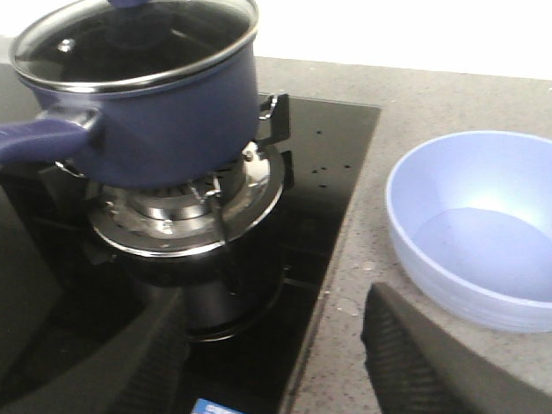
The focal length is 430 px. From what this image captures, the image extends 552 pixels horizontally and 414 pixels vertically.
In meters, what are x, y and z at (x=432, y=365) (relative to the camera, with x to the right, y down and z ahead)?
(0.027, 0.027, 0.075)

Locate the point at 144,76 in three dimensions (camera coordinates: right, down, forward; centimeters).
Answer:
(-7.5, -7.4, 24.5)

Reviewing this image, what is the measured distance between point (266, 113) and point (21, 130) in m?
0.206

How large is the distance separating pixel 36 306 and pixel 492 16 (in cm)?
53.1

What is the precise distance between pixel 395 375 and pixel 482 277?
0.240 metres

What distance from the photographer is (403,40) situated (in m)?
0.527

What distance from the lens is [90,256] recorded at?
1.145ft

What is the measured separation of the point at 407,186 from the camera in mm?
306

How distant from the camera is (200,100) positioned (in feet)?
0.873

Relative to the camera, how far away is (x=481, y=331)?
282mm

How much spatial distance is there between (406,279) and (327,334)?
0.074 meters

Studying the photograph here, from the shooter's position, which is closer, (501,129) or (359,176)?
(359,176)

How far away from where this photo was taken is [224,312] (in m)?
0.301

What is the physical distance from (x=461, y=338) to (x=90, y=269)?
27.3 cm

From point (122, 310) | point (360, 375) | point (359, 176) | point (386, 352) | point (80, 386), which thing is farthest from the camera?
point (359, 176)

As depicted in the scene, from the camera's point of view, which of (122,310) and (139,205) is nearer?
(122,310)

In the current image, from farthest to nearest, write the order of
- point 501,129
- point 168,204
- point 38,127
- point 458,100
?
point 458,100 > point 501,129 > point 168,204 > point 38,127

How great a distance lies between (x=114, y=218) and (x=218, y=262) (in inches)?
4.01

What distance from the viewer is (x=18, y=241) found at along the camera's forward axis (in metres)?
0.374

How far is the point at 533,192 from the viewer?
1.031 feet

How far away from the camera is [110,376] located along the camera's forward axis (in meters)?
0.074

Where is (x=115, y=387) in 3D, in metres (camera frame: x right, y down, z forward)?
(-0.026, 0.029, 0.070)

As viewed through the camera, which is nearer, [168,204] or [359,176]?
[168,204]
